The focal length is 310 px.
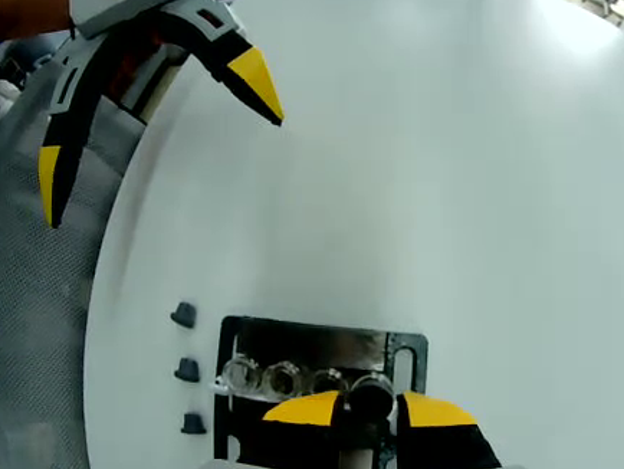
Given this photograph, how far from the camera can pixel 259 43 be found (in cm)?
32.7

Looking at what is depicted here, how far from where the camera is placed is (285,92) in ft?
0.923

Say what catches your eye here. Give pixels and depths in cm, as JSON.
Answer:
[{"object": "dark rubber stopper", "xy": [373, 399], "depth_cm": 11.2}]

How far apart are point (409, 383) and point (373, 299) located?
6.1 cm

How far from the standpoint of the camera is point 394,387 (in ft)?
0.568

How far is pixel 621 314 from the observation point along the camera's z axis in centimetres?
15.1

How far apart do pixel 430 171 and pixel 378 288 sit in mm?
103

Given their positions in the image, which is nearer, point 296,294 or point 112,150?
point 296,294

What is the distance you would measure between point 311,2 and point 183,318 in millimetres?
438

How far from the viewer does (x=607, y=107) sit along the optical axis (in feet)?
0.749

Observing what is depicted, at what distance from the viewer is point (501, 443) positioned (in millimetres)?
143

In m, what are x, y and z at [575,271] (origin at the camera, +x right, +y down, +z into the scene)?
(0.208, 0.027, 0.175)

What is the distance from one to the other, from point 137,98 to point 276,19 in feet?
5.552

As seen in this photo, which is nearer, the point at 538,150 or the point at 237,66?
the point at 237,66

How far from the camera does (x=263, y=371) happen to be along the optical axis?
0.145m

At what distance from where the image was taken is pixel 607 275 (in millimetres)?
167

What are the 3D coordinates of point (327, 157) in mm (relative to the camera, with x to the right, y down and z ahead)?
(11, -63, 244)

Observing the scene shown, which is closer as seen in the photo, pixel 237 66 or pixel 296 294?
pixel 237 66
